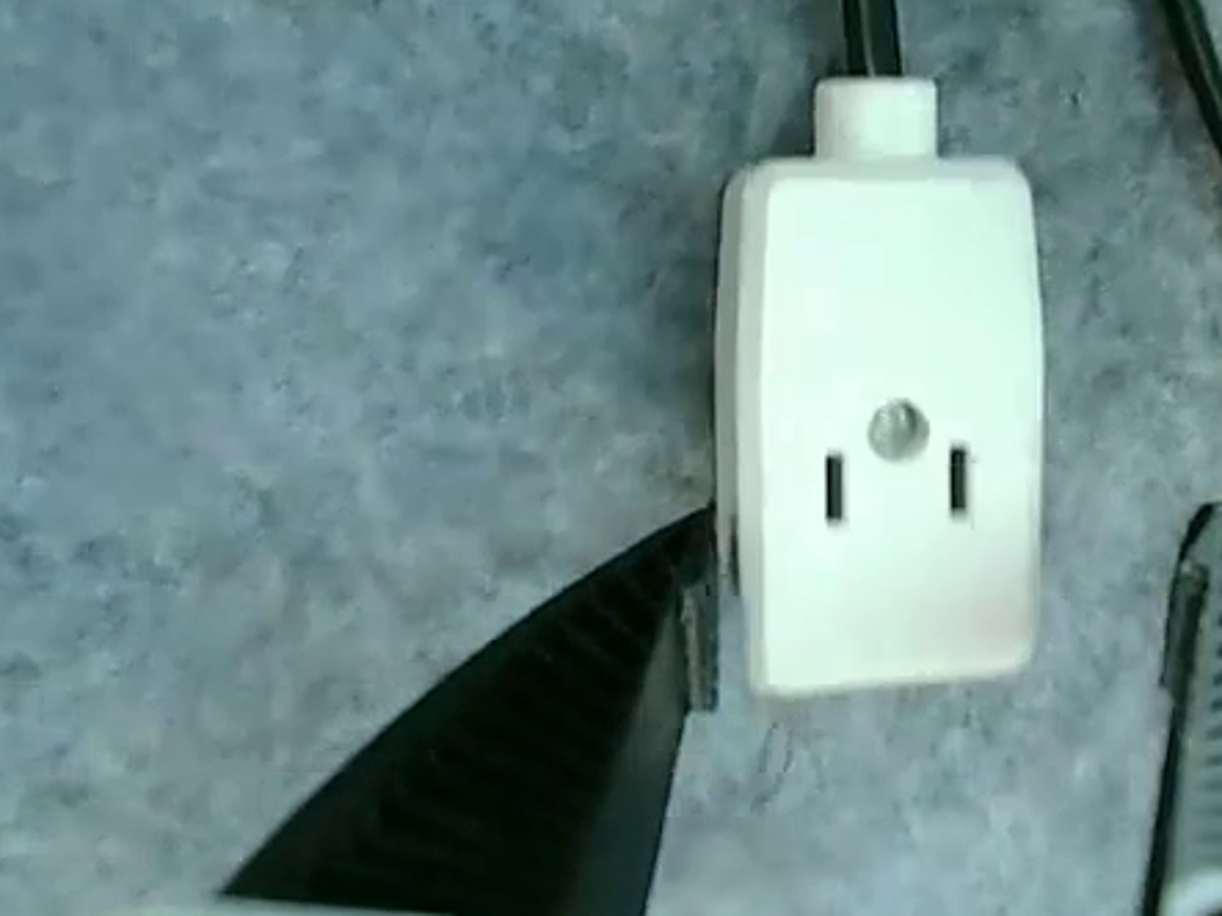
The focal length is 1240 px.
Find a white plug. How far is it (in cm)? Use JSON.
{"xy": [878, 307], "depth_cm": 11.7}
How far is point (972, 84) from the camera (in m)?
0.130
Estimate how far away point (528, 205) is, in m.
0.126
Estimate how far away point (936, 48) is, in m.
0.128
